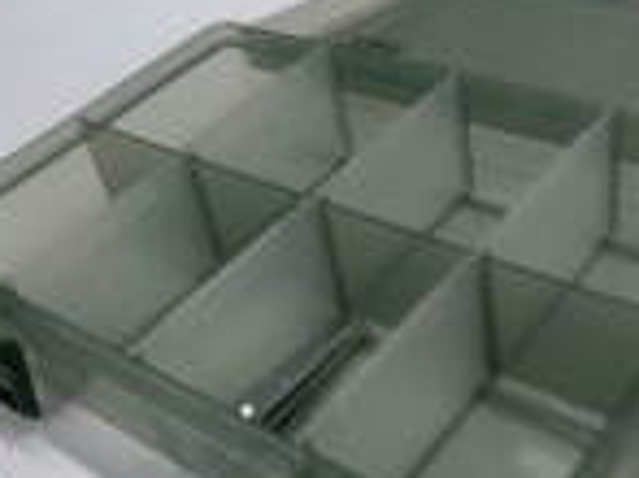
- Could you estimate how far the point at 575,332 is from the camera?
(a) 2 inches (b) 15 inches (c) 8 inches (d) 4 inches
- c
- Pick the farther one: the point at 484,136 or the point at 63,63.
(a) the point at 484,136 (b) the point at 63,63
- b
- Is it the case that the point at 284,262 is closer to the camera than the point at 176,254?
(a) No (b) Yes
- b
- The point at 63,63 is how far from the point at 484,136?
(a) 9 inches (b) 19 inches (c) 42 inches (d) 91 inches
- a
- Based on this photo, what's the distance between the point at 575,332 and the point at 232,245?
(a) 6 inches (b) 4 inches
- b
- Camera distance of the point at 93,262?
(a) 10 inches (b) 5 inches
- a
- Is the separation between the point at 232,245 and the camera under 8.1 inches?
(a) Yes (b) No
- b
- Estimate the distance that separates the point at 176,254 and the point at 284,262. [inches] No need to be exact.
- 2 inches.
